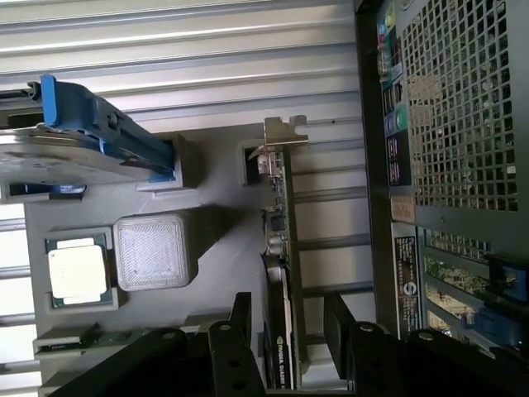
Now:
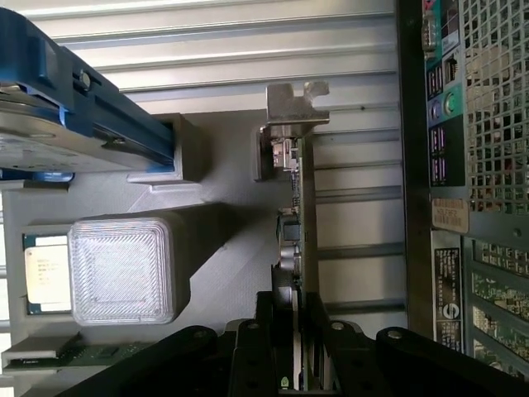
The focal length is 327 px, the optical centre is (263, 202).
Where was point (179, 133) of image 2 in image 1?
[178, 149]
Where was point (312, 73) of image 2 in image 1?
[290, 93]
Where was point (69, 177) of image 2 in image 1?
[82, 189]
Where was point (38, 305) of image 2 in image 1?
[61, 299]
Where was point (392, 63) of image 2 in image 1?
[356, 83]
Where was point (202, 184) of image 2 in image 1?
[198, 189]
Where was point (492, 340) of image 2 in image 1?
[442, 311]
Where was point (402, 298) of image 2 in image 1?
[371, 280]
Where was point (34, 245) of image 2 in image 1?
[56, 248]
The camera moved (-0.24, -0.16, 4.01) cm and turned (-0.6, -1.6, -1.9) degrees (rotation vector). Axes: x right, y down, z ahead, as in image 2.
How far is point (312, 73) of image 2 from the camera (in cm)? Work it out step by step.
Match in image 1: (290, 93)
Lens distortion: small
Without the rotation = (290, 93) rotated by (0.6, 1.6, 1.9) degrees = (303, 90)
Disparity in y = 90 − 73 = 17 px
Pixels from centre = 90 − 202 = -112 px
Depth = (focal length × move down − pixels from centre × move ahead) / disparity = (327 × (-0.16) − (-112) × 4.01) / 17 = (-52.32 − (-449.12)) / 17 = 396.8 / 17 = 23.3 cm
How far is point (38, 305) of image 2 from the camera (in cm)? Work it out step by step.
Match in image 1: (61, 299)
Lens distortion: small
Without the rotation = (61, 299) rotated by (0.6, 1.6, 1.9) degrees = (71, 287)
Disparity in x = 71 − 38 = 33 px
Pixels from centre = 71 − 263 = -192 px
Depth = (focal length × move right − pixels from centre × move ahead) / disparity = (327 × (-0.24) − (-192) × 4.01) / 33 = (-78.48 − (-769.92)) / 33 = 691.44 / 33 = 21.0 cm
